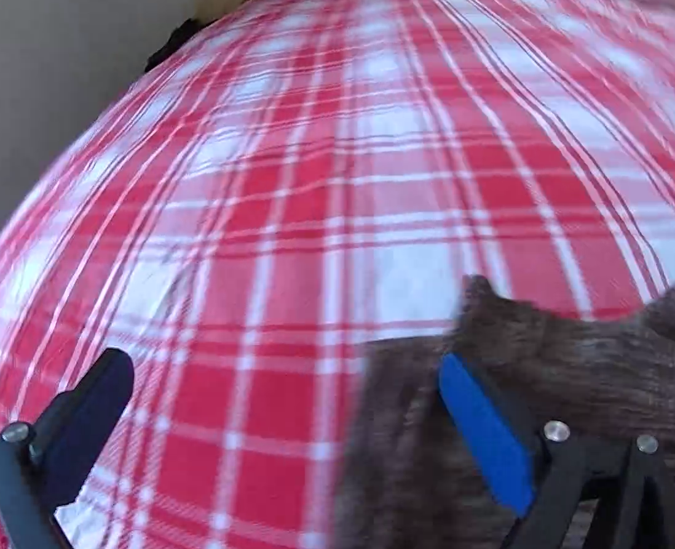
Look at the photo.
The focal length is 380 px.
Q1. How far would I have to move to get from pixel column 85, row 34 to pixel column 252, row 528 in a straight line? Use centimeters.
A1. 180.3 cm

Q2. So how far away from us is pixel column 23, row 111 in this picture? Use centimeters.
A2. 87.0 cm

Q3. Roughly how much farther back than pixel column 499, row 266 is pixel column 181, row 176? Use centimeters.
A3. 13.1 cm

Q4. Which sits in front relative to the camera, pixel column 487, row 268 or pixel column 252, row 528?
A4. Pixel column 252, row 528

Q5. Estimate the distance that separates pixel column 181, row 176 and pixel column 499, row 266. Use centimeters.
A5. 26.6 cm

